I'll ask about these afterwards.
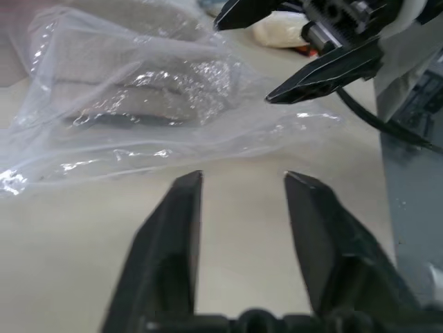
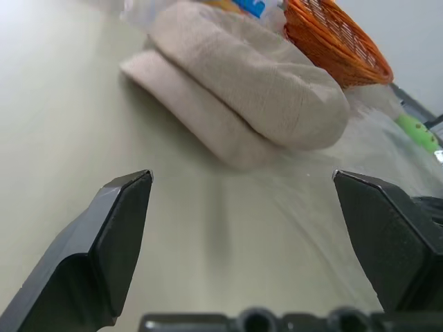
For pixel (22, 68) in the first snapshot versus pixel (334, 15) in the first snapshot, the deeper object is pixel (22, 68) in the first snapshot.
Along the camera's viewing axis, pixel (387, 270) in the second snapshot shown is 71 mm out.
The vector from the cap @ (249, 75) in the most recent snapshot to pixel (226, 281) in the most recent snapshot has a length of 134 mm.
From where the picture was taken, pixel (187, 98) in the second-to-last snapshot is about 260 mm away.
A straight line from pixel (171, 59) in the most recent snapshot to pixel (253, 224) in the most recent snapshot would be 130 mm long.
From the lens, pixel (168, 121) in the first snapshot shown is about 241 mm away.
